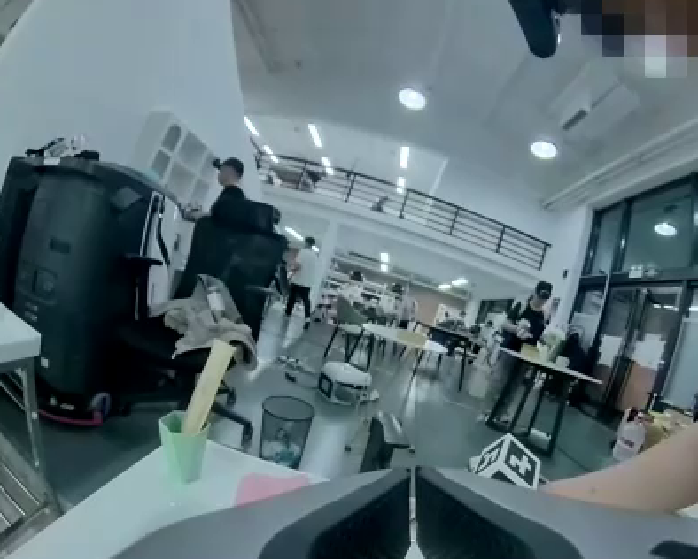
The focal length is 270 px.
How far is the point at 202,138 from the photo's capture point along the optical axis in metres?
3.025

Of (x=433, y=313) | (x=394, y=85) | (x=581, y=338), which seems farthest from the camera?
(x=433, y=313)

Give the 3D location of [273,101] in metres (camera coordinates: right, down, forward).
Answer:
(-2.217, -4.914, 7.135)

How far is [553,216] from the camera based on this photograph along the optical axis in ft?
19.770

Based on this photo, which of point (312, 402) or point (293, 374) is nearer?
point (312, 402)

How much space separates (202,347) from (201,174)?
2.830 metres

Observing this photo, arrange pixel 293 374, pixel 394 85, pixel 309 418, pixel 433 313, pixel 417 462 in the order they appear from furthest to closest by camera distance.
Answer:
pixel 433 313 → pixel 394 85 → pixel 293 374 → pixel 417 462 → pixel 309 418

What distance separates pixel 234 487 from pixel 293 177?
8.234m

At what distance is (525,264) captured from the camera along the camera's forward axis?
5977mm

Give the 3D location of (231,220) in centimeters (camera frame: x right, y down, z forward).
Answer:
(-66.8, -34.4, 154.5)

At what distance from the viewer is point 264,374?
225.5 cm

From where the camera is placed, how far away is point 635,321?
9.886 feet

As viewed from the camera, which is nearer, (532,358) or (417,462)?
(417,462)

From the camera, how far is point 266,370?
236.6 cm

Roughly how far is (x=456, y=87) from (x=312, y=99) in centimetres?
363.1

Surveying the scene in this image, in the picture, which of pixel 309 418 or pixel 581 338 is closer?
pixel 309 418

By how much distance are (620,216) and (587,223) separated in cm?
84.2

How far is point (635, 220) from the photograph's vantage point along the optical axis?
3.661m

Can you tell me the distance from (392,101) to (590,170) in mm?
4920

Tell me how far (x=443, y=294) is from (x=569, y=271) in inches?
130.90

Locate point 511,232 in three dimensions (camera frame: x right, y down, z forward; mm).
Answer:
(4124, -1389, 6208)

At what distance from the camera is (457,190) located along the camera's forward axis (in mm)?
6775

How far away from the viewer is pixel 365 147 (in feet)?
24.692
